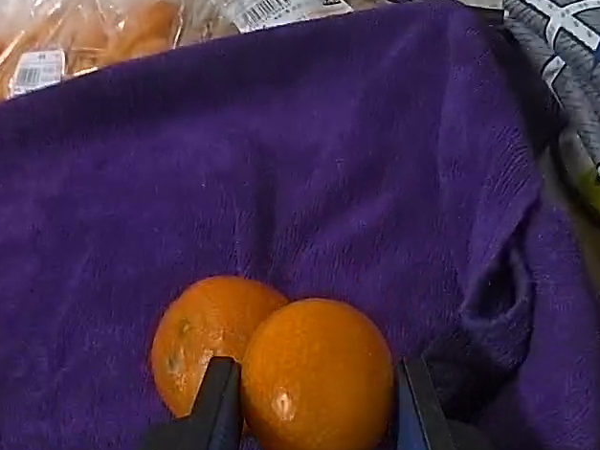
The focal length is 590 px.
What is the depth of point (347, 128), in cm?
22.8
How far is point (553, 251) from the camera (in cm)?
13.0
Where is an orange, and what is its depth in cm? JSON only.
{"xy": [318, 376], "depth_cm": 10.6}
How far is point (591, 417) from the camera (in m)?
0.10
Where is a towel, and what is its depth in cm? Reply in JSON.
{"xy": [355, 160], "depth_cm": 21.6}
